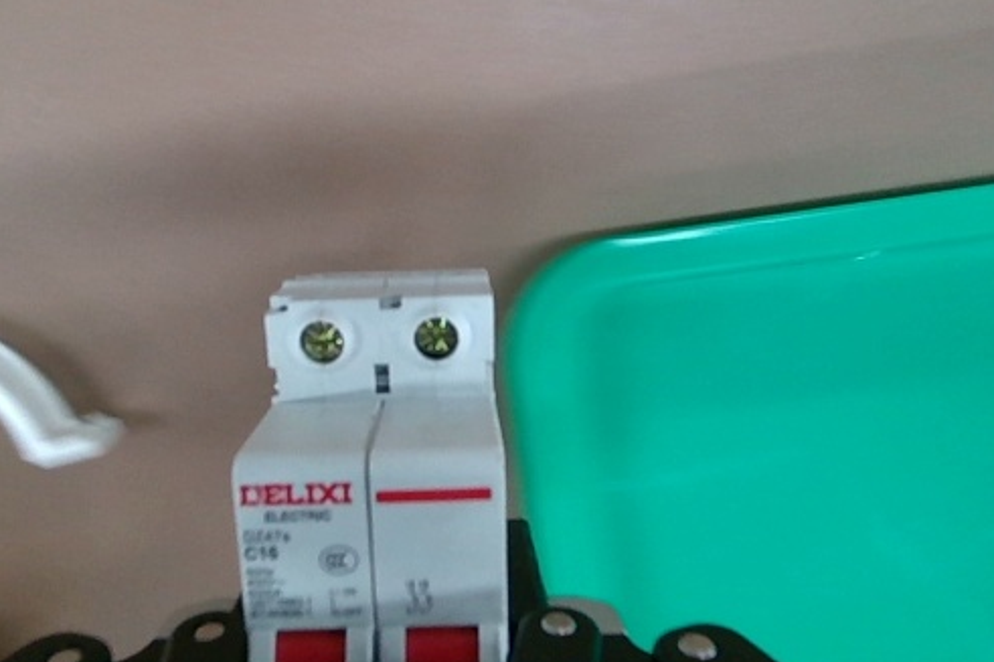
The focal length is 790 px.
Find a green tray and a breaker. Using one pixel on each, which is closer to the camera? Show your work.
Green tray: pixel (806, 428), depth ≈ 27.0 cm
Breaker: pixel (371, 505), depth ≈ 11.1 cm
Depths: 11.1 < 27.0
Closer: breaker
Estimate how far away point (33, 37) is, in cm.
24.3
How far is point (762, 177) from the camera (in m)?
0.25
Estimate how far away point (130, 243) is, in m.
0.26
